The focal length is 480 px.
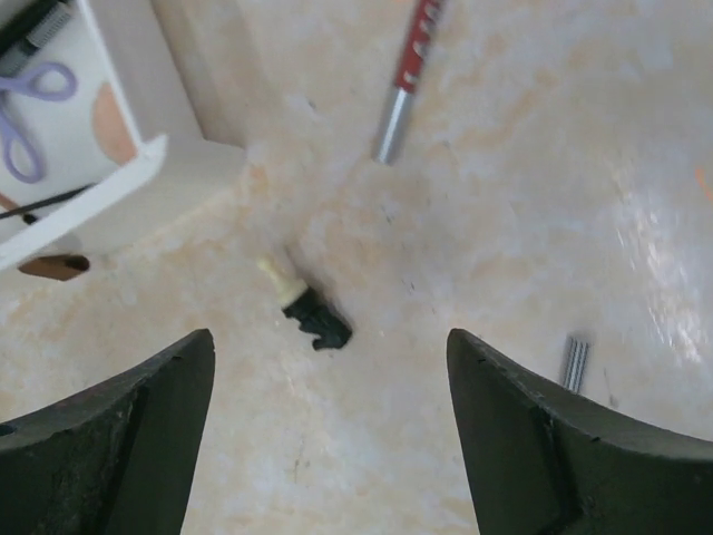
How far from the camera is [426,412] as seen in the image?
0.289 metres

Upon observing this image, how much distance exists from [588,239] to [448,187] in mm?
77

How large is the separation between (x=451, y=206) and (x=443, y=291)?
48mm

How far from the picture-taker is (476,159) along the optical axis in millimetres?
263

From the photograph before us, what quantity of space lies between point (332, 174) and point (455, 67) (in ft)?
0.294

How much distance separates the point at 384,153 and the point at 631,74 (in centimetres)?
12.8

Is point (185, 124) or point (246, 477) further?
point (246, 477)

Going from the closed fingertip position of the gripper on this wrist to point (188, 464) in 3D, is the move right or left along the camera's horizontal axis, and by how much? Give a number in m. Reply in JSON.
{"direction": "left", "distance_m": 0.034}

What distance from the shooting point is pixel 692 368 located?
245 mm

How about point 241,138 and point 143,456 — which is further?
point 241,138

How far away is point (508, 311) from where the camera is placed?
0.268 metres

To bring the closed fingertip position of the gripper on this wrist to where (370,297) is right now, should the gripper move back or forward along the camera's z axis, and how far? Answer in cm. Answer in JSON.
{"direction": "forward", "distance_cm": 14.2}

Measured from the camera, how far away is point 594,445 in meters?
0.066

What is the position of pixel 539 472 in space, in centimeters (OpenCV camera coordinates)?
(3.1, 3.5, 8.3)

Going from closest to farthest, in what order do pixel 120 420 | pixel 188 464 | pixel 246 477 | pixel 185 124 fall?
pixel 120 420 < pixel 188 464 < pixel 185 124 < pixel 246 477

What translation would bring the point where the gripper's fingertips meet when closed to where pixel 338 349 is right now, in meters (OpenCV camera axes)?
(-0.003, 0.028, 0.144)

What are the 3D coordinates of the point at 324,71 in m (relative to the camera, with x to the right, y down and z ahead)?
(-0.019, -0.115, 0.282)

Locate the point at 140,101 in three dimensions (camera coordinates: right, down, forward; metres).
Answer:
(-0.112, -0.086, 0.247)

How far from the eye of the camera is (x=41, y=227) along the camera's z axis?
26.4 centimetres

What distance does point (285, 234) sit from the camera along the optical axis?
302 millimetres

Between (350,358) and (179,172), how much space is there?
0.483 feet

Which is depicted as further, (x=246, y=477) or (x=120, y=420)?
(x=246, y=477)

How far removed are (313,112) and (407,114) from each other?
5.7 cm

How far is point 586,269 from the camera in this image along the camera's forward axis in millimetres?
254

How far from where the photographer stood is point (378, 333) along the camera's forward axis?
0.957 ft

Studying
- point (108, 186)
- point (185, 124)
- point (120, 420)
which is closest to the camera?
point (120, 420)

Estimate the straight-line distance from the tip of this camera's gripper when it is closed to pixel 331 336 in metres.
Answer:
0.143
